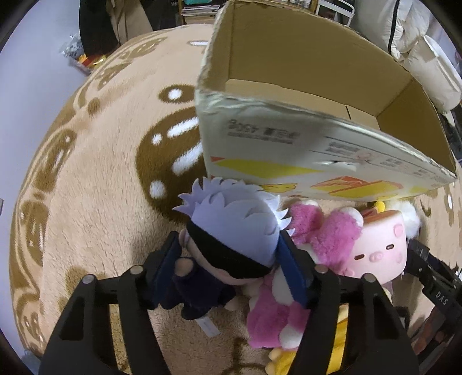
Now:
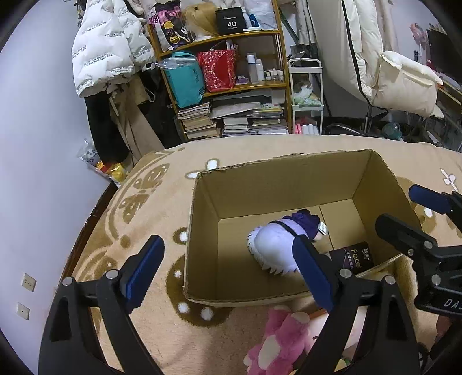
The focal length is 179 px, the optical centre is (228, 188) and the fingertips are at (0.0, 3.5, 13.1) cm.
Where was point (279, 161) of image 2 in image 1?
[332, 26]
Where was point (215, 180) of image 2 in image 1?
[249, 15]
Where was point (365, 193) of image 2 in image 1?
[394, 118]
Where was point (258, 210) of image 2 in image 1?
[282, 80]
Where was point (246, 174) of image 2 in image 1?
[289, 22]
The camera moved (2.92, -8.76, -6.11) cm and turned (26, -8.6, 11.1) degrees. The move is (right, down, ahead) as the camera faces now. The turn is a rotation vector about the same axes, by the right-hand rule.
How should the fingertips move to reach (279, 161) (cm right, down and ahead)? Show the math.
Match in image 1: (332, 26)
Lens distortion: too large to triangulate
Depth by eye ≈ 20.1 cm
Right of the camera ≈ 6.0 cm
Down from the camera ≈ -3.1 cm
Offset = (right, down, depth) − fingertips = (6.0, -3.1, 20.1) − (0.0, 3.5, 13.1) = (6.0, -6.6, 7.0) cm
Between the fingers? no
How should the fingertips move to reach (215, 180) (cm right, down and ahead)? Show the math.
Match in image 1: (249, 15)
Lens distortion: too large to triangulate
Depth by eye ≈ 21.9 cm
Right of the camera = (x − centre x) × depth ÷ focal length = (215 − 228) × 21.9 ÷ 179 = -1.6 cm
Down from the camera = (y − centre y) × depth ÷ focal length = (180 − 188) × 21.9 ÷ 179 = -1.0 cm
Offset = (right, down, depth) − fingertips = (-1.6, -1.0, 21.9) − (0.0, 3.5, 13.1) = (-1.6, -4.5, 8.8) cm
Between the fingers? no
